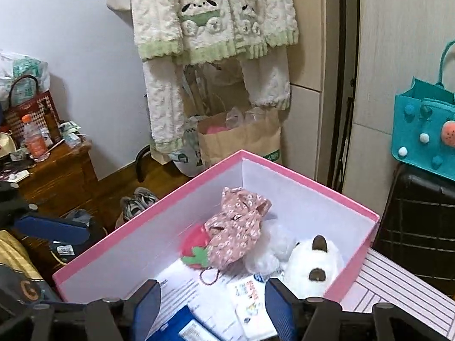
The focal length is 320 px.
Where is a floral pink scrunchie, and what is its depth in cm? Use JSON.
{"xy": [233, 230], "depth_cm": 34.0}
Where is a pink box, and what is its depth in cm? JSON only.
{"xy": [136, 251], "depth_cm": 35.0}
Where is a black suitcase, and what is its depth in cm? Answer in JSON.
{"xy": [437, 226], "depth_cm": 70.8}
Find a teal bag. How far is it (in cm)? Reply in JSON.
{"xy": [447, 134], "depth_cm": 57.4}
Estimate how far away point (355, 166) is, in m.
1.043
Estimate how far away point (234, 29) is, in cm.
82.1
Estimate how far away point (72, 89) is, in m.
1.196
